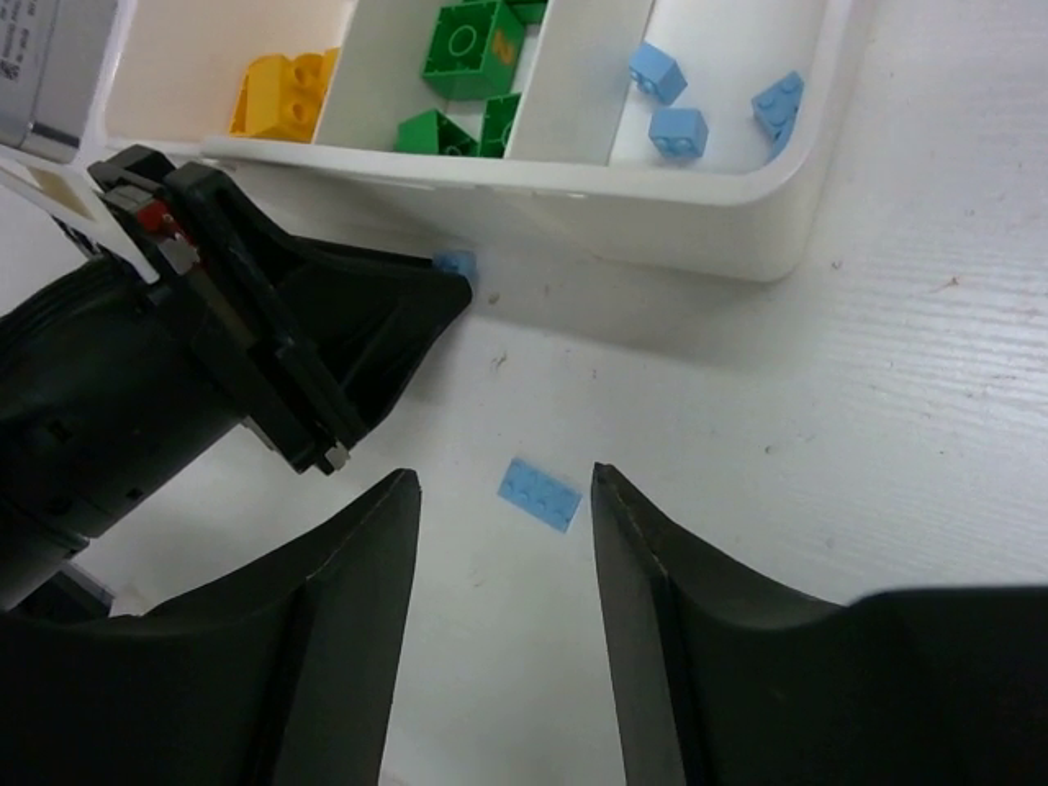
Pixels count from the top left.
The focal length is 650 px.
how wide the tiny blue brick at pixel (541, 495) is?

0.015 meters.

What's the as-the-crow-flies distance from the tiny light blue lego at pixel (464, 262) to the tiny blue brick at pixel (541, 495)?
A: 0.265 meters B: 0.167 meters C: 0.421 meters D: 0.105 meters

D: 0.105 meters

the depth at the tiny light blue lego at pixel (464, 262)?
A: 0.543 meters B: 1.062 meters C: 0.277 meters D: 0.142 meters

C: 0.277 meters

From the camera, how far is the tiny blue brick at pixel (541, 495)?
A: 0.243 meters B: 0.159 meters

A: 0.243 meters

